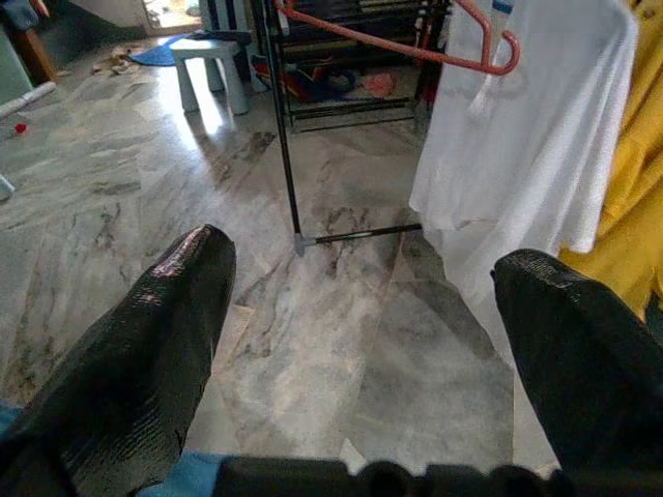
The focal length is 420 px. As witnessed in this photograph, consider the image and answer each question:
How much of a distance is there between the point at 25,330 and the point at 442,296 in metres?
0.997

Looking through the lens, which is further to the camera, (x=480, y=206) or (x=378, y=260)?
(x=378, y=260)

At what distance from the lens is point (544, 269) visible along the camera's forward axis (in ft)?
0.283

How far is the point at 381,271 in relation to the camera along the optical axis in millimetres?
1086

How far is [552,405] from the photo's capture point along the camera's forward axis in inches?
3.09

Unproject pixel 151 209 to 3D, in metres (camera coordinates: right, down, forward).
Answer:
(-0.567, -0.109, 1.326)

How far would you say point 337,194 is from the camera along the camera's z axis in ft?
4.384

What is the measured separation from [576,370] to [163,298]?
0.230 feet

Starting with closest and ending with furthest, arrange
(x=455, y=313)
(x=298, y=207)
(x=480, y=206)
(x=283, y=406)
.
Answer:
(x=480, y=206) → (x=283, y=406) → (x=455, y=313) → (x=298, y=207)

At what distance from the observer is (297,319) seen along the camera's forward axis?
99.1cm

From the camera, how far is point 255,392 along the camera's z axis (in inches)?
33.99

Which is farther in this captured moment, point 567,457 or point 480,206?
point 480,206

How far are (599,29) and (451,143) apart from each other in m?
0.267

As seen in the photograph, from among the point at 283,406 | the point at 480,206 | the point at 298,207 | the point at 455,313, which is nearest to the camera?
the point at 480,206

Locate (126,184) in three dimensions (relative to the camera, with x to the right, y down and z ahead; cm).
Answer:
(-69.9, -20.3, 143.6)

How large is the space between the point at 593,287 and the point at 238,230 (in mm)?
1198

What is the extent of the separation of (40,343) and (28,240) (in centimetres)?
42.7

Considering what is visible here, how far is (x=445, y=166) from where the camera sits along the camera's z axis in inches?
27.77

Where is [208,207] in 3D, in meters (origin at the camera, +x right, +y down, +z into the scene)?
(-0.384, -0.115, 1.316)

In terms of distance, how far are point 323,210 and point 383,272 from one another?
0.307 m

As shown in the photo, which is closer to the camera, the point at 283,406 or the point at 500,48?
the point at 500,48

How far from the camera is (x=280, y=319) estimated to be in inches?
39.10

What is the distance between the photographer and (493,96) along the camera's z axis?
0.566 meters
